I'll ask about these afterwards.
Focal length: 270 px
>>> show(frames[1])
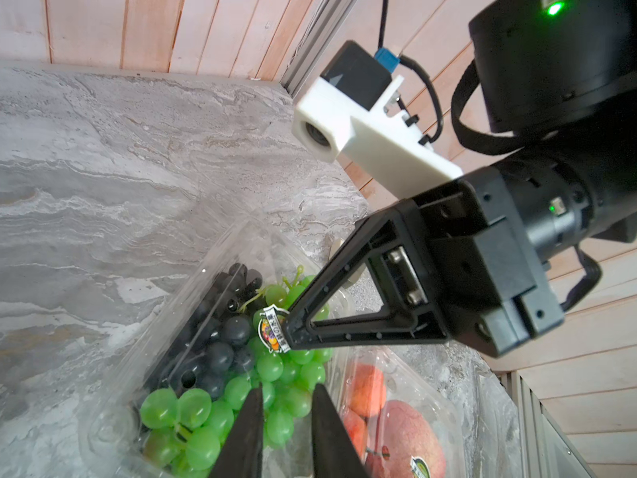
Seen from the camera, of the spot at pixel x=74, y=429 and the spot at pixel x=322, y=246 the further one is the spot at pixel x=322, y=246.
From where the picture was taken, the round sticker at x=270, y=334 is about 5.7 inches away.
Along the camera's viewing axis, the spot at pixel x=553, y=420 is 22.6 inches out.
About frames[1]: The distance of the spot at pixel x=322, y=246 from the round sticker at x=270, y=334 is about 8.7 inches.
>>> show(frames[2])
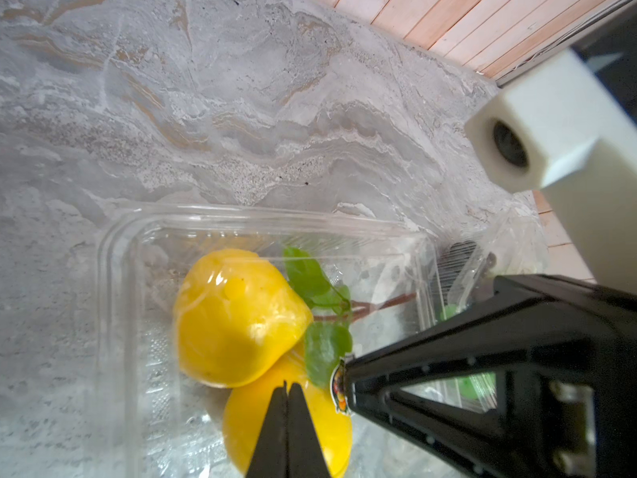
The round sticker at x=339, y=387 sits 4.4 inches from the camera.
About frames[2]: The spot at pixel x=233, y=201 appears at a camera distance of 6.7 inches.
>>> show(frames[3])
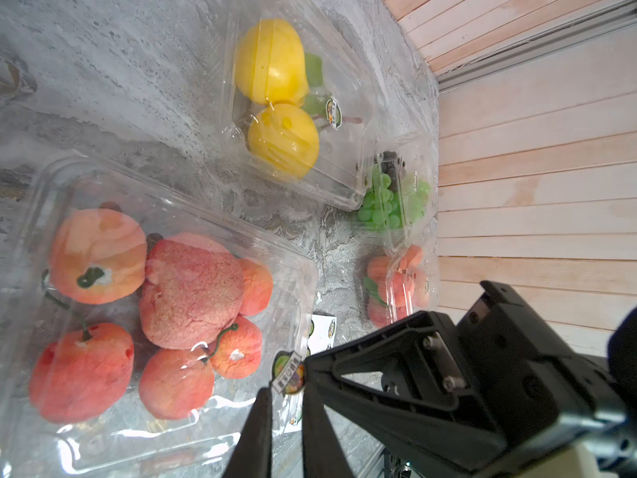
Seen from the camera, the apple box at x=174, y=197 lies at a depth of 7.4 inches.
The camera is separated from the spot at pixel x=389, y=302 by 14.0 inches.
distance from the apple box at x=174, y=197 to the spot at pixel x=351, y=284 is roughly 10.4 inches
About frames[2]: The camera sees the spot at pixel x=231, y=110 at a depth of 7.2 inches.
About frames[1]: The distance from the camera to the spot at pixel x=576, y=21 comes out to 4.7 inches.
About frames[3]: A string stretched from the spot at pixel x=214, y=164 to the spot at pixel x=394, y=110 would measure 15.6 inches.
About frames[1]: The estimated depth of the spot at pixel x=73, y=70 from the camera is 9.5 inches.
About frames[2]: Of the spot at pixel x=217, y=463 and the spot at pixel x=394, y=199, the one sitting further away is the spot at pixel x=394, y=199.
